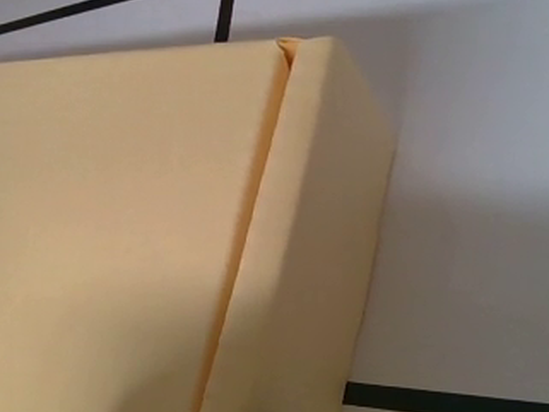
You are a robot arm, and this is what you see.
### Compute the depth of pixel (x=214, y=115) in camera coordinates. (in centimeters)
10.5cm

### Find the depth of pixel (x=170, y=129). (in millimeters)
108mm

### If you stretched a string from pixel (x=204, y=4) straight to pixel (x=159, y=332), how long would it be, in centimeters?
10.2cm

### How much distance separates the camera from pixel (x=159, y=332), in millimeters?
96mm

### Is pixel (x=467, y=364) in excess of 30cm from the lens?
no

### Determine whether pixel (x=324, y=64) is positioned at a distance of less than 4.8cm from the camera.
no

